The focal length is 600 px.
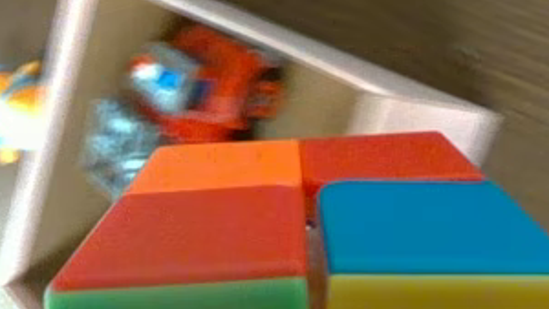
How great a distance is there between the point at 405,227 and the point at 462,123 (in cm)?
18.9

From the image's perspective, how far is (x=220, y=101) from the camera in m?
0.314

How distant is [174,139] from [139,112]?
23 millimetres

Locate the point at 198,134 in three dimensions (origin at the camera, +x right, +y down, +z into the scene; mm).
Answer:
(-40, -11, 320)

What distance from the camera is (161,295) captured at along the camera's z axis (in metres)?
0.062

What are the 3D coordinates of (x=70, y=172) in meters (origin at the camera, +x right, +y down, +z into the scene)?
(-0.110, 0.010, 0.328)

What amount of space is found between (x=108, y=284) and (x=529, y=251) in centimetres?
4.5

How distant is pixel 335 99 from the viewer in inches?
12.59

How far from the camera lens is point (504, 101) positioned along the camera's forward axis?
26.3 cm

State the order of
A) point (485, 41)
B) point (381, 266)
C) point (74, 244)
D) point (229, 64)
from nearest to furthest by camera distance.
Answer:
point (381, 266), point (485, 41), point (229, 64), point (74, 244)

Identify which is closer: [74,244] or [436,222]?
[436,222]

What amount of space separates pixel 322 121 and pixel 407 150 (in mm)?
230

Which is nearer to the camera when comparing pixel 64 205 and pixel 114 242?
pixel 114 242

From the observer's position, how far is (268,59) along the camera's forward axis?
1.072 feet

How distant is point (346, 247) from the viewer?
2.63 inches

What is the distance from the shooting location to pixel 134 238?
7.1cm

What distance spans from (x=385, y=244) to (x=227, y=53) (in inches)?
10.18

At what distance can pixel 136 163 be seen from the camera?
1.005ft

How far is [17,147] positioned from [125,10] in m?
0.215

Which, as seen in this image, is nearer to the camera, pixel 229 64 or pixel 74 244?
pixel 229 64

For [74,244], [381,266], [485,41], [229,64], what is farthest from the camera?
[74,244]

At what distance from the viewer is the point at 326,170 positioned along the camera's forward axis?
0.089 meters

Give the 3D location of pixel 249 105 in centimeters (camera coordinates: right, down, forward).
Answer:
(-1.3, -2.7, 32.6)
